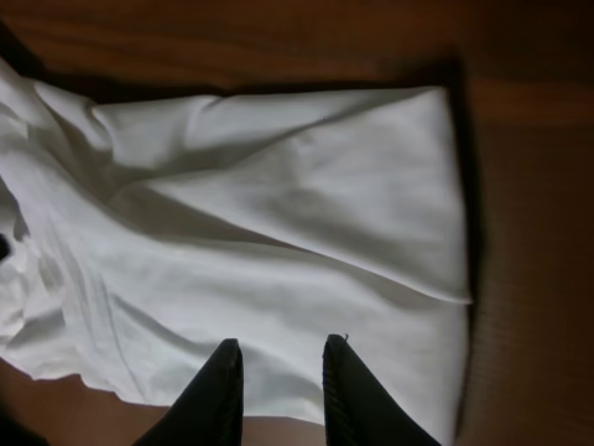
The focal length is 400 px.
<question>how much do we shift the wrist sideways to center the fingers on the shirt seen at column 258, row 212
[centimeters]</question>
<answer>Around 1.1 centimetres left.</answer>
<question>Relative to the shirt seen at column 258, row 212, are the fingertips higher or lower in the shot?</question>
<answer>The fingertips are lower in the shot.</answer>
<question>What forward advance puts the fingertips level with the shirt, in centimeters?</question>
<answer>Around 10.4 centimetres to go.</answer>
